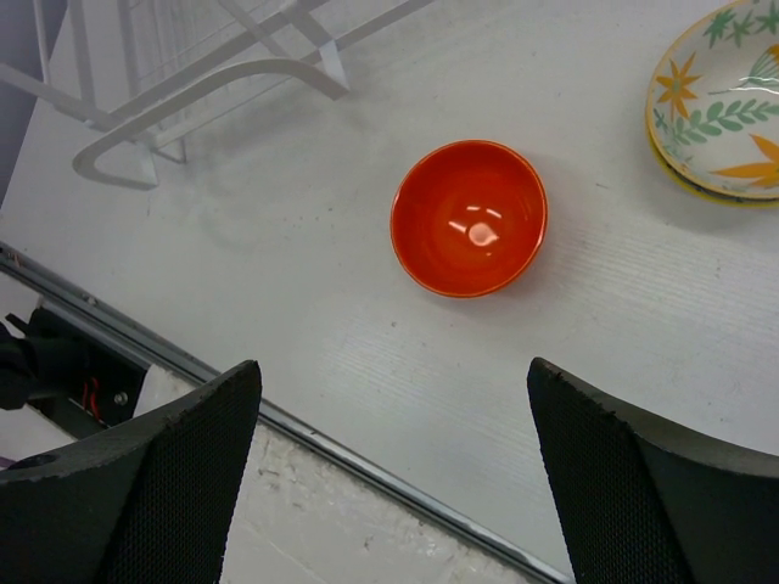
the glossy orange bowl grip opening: 10.7cm
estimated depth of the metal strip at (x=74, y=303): 55.7cm
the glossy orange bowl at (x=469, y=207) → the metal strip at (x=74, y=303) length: 48.5cm
